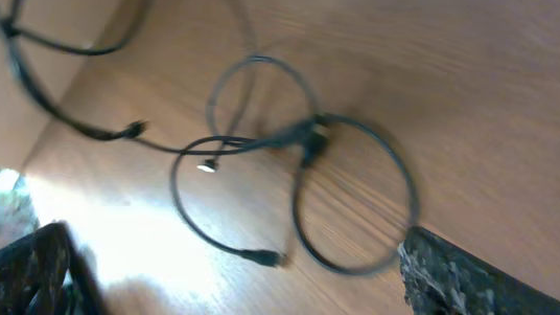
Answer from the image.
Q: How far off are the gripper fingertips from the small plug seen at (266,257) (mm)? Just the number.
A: 296
